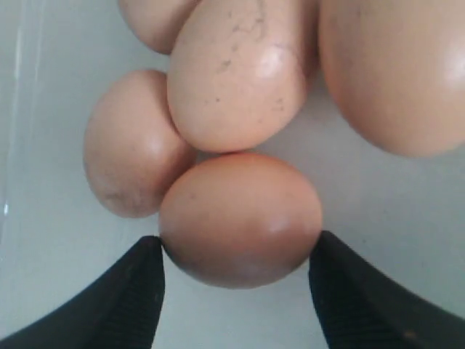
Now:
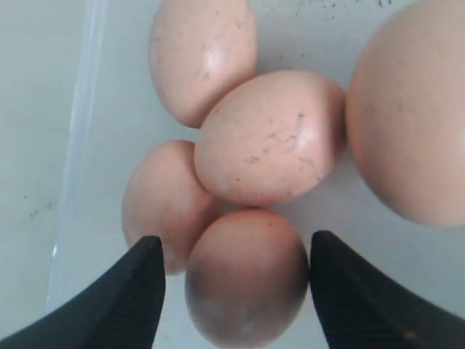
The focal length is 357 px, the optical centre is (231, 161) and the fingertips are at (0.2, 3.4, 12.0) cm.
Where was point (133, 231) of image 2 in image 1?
[98, 178]
